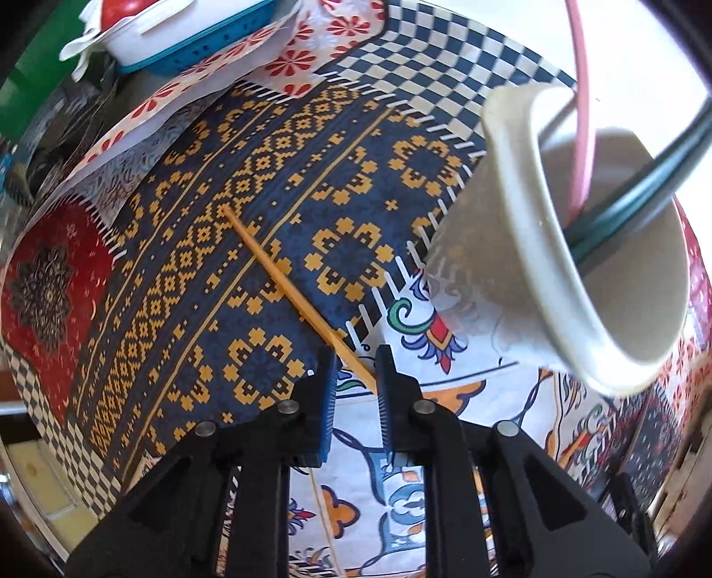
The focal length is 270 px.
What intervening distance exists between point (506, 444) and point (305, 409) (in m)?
0.06

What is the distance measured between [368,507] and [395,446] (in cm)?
10.1

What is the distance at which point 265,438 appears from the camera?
0.06 meters

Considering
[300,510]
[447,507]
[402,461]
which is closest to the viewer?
[447,507]

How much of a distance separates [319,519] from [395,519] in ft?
0.14

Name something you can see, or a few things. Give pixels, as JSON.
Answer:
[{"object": "white cup", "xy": [579, 267]}, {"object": "yellow stick", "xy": [294, 294]}, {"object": "patterned cloth", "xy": [178, 267]}]

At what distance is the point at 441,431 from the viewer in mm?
61

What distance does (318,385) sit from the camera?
8.7 cm

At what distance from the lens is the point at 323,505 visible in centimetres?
11.8

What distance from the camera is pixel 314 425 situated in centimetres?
7.0

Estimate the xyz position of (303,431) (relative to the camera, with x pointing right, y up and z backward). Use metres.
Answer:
(-0.015, -0.040, -0.068)

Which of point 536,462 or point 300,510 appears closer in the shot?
point 536,462

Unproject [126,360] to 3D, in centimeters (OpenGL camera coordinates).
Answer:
(-15.6, -5.0, -13.1)

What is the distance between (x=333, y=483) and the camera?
0.12 meters

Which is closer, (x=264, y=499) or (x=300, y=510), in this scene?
(x=264, y=499)

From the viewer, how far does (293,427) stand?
6.9 centimetres

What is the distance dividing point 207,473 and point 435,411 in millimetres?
64

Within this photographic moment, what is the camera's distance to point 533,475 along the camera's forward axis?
0.150ft
